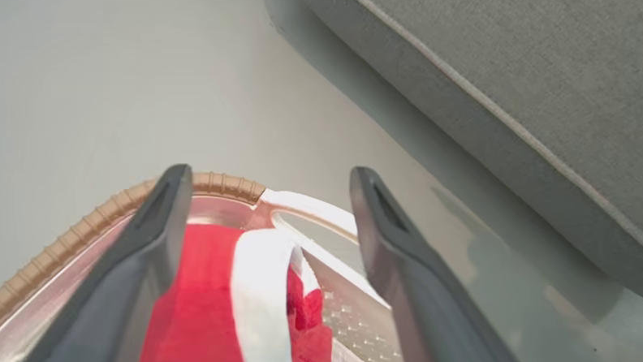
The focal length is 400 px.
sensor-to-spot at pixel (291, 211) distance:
19.8 centimetres
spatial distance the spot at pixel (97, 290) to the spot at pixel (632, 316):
54.5 centimetres
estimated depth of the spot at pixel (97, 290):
6.7 centimetres
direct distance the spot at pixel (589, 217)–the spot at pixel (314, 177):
23.4 centimetres
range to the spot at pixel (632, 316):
45.7 centimetres
